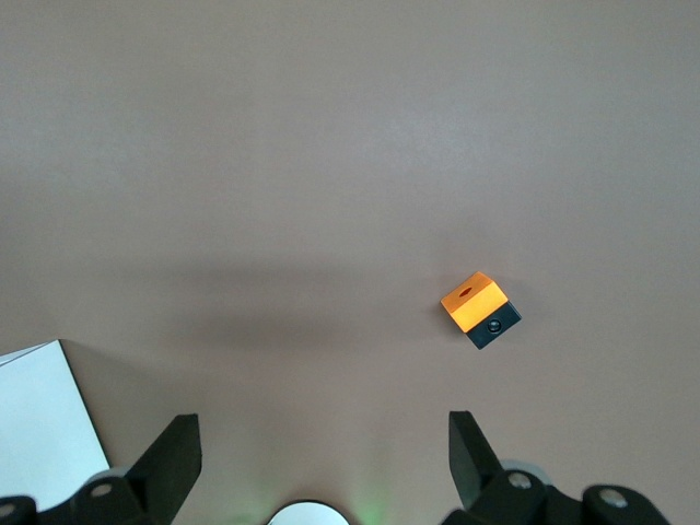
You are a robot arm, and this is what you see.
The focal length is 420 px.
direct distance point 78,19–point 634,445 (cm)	102.7
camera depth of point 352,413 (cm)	65.7
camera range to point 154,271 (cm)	62.7
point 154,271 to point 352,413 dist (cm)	37.0
